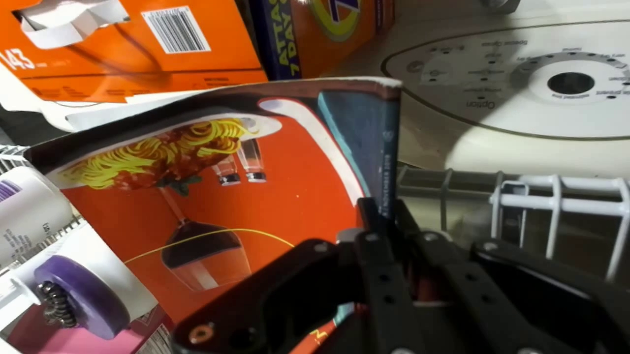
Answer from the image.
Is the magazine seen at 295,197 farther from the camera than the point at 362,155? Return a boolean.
true

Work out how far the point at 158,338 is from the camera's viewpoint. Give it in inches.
Looks like 14.5 in.

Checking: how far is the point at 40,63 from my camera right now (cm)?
Roughly 29.8 cm from the viewpoint.

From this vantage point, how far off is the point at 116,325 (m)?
0.305 m, roughly.

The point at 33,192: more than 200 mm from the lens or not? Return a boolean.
true

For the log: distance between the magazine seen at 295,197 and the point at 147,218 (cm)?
Around 8.2 cm.

